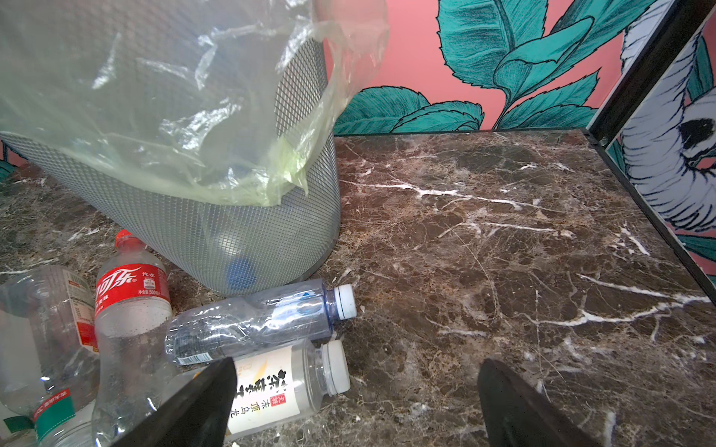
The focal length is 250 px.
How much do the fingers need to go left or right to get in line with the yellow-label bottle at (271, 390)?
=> 6.3 cm to the left.
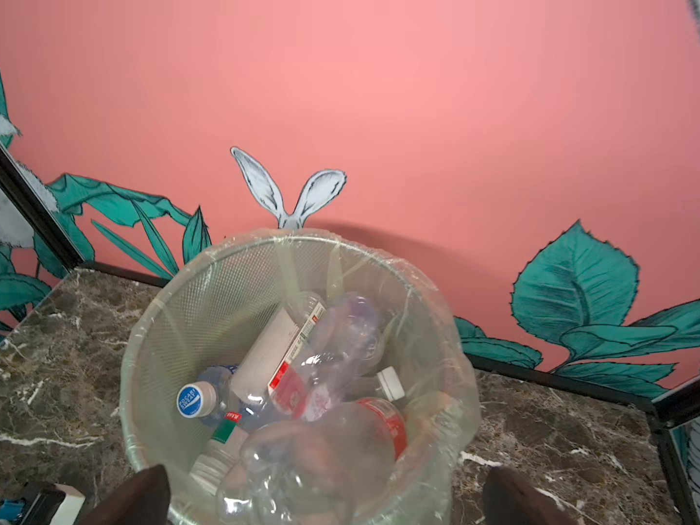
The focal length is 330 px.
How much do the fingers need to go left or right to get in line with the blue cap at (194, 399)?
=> 11.9 cm to the left.
